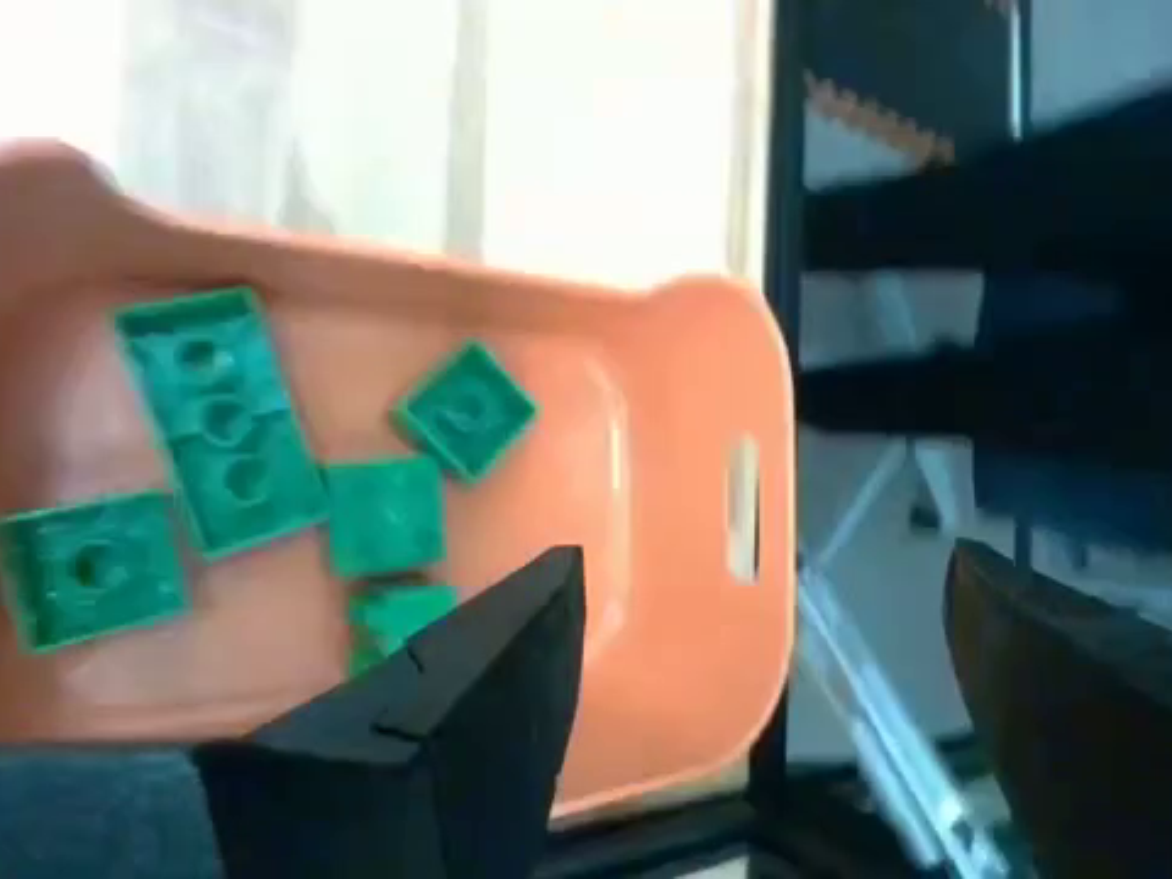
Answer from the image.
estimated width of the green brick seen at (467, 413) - 3.4 cm.
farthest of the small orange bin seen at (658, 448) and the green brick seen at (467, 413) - The small orange bin.
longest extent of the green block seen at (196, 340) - 6.4 cm.
